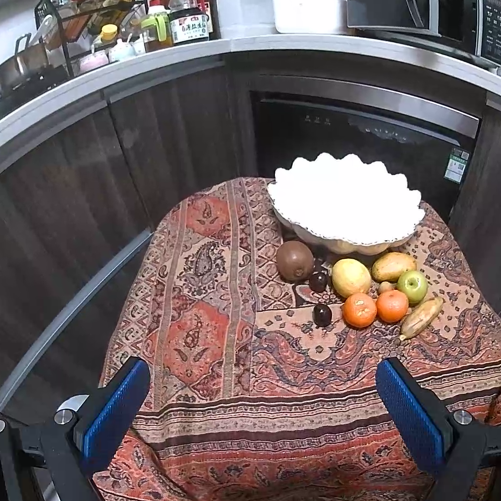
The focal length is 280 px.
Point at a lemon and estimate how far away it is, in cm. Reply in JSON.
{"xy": [349, 276], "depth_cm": 36.2}
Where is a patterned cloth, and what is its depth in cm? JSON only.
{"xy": [262, 432], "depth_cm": 27.8}
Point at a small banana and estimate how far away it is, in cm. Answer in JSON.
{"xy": [424, 315], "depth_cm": 33.3}
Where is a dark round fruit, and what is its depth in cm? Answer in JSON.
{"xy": [322, 312], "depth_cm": 35.9}
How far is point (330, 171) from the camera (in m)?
0.550
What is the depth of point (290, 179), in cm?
52.6
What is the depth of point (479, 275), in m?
0.635
